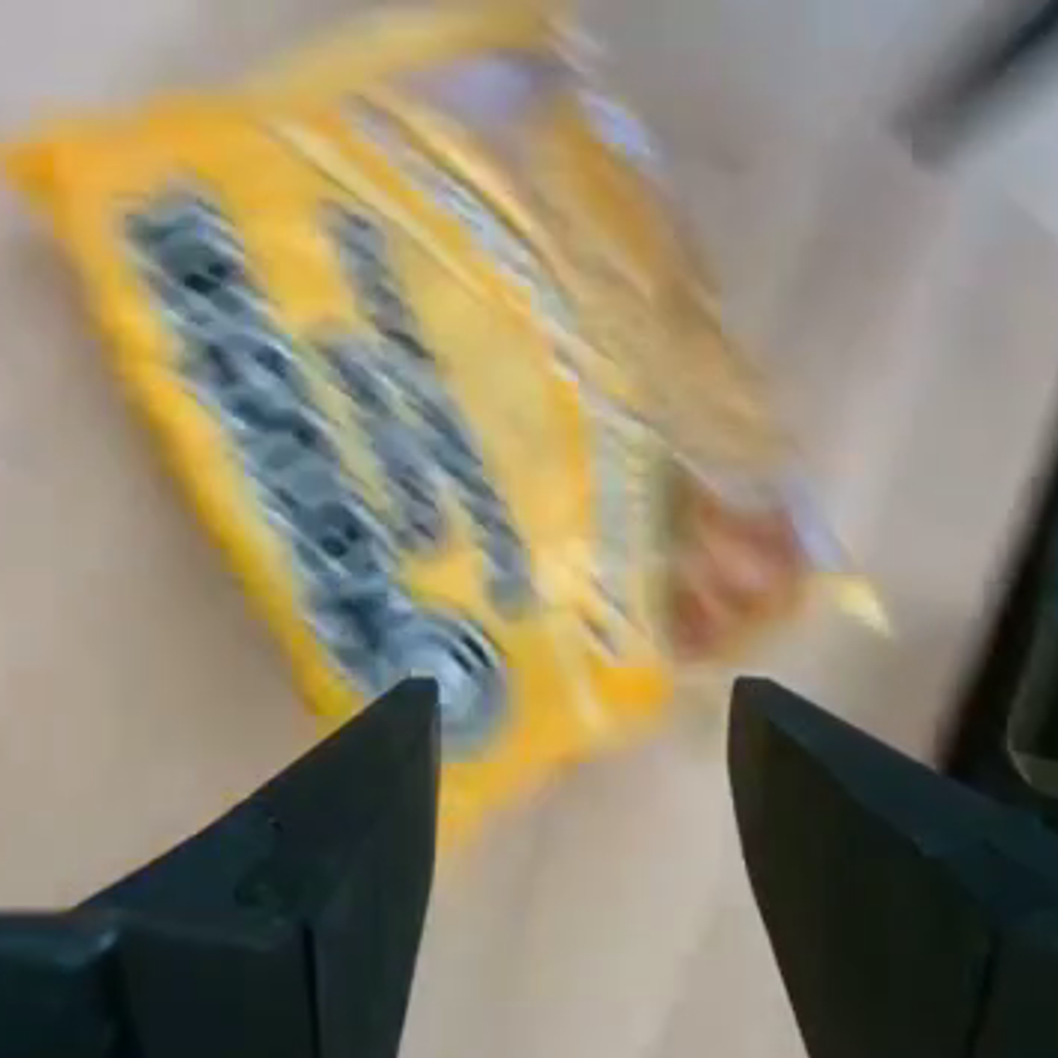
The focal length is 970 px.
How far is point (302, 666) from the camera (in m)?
0.14
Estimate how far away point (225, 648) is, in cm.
17.8
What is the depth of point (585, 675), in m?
0.17
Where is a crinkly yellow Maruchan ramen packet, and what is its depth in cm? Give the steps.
Location: (433, 374)
Endpoints: (278, 68), (638, 728)
Apparent span = √((638 − 278)² + (728 − 68)²) = 752 px
Physical span ≈ 12.8 cm
Depth = focal length × physical span / apparent span = 970 × 12.8 / 752 = 16.5 cm
